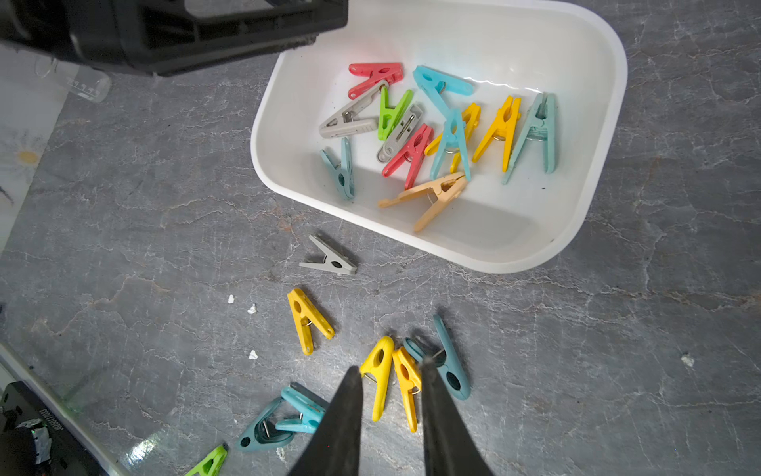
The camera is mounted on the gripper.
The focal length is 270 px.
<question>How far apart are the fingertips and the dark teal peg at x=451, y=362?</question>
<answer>The fingertips are 11.9 centimeters from the dark teal peg at x=451, y=362.</answer>
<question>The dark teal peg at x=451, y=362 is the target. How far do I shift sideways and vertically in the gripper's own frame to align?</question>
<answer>The in-plane displacement from the gripper axis to the dark teal peg at x=451, y=362 amounts to 4.7 centimeters to the right and 8.1 centimeters down.</answer>
